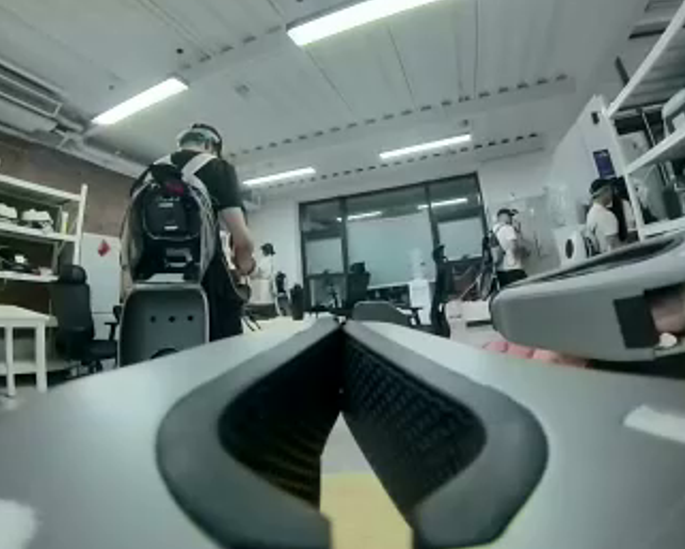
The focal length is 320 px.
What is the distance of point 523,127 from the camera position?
10.863ft

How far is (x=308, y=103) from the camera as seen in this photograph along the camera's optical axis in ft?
9.33

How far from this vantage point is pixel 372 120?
3.19m

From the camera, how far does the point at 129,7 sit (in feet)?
4.82

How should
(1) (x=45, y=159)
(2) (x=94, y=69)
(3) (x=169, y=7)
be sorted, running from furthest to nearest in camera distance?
(1) (x=45, y=159) → (2) (x=94, y=69) → (3) (x=169, y=7)

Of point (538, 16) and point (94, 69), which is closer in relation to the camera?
point (538, 16)

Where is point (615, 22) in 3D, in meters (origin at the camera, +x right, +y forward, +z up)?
(2.268, 1.571, 1.789)

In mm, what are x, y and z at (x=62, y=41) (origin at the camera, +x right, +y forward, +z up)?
(-2383, 1653, 1716)

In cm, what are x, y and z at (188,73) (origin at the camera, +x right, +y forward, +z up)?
(-138.6, 226.3, 168.1)

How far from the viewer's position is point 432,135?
11.606ft

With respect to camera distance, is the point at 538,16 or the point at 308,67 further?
the point at 308,67

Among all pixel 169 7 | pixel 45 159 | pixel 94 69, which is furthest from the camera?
pixel 45 159

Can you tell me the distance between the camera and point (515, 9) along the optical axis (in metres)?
1.61

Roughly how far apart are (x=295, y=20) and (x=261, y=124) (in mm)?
1562

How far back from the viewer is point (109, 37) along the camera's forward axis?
1.71 metres

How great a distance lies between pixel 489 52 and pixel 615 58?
134.7 centimetres

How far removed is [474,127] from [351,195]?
1955 millimetres

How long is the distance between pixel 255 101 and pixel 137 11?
4.542 feet

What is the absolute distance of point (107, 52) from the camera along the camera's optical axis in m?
1.87

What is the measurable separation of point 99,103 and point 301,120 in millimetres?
2263

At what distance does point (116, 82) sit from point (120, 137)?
3.914 feet

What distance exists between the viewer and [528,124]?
3256mm
